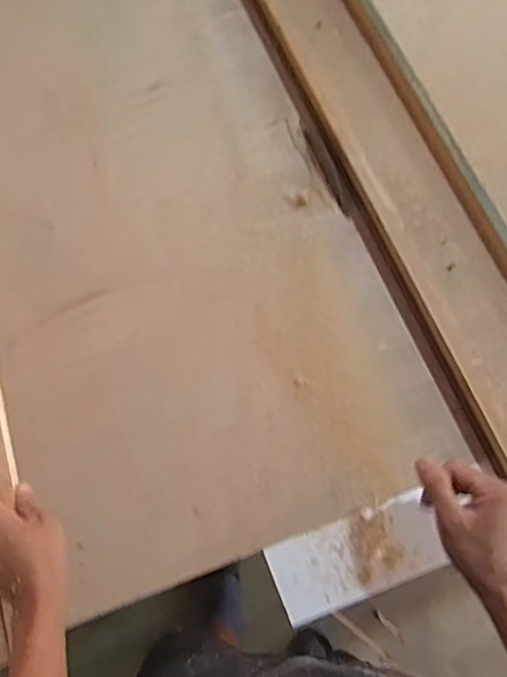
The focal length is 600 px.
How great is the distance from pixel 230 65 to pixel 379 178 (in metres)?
0.27

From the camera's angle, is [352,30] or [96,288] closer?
[96,288]

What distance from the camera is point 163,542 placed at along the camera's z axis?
0.66 meters

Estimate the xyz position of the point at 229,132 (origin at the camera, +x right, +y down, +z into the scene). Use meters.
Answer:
(-0.036, -0.279, 0.833)

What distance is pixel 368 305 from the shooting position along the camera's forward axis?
769mm

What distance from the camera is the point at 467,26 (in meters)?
0.90

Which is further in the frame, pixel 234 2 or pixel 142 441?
pixel 234 2

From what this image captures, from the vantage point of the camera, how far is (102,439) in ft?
2.26

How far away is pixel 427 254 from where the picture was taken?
0.78 meters

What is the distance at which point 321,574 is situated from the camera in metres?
0.66

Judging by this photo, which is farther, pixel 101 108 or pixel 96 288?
pixel 101 108

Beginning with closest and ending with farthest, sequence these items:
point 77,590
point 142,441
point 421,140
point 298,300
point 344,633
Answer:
point 77,590 → point 142,441 → point 298,300 → point 421,140 → point 344,633

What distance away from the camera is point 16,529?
1.783 feet

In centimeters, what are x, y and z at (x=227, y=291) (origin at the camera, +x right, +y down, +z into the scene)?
(-3.5, -5.7, 76.2)

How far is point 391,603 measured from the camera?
139.3 centimetres

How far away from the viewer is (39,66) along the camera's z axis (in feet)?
2.78

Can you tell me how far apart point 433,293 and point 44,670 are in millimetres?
568

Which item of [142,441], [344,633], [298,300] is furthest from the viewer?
[344,633]

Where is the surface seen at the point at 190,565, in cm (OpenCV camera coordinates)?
(-7.1, 25.3, 65.6)

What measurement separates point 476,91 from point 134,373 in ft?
1.97

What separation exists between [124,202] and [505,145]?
0.51 m

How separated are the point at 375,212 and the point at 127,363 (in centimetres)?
35.9

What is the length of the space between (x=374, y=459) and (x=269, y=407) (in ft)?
0.44
